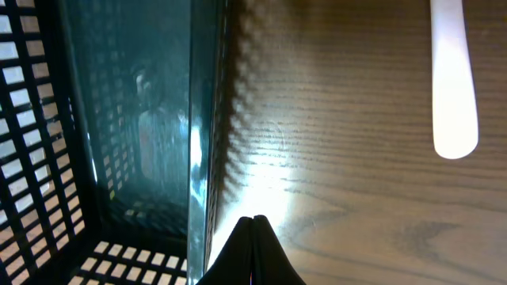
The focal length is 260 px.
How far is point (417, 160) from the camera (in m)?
0.17
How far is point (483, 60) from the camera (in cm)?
13.7
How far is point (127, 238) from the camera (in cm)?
22.1
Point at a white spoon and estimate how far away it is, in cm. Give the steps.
Pixel: (455, 109)
Edges: (433, 79), (472, 79)
Size in pixels = 472 − 433 = 39 px
Actual size ≈ 2.0 cm
Distance from the camera = focal length × actual size / size in pixels = 260 × 2.0 / 39 = 13.3 cm
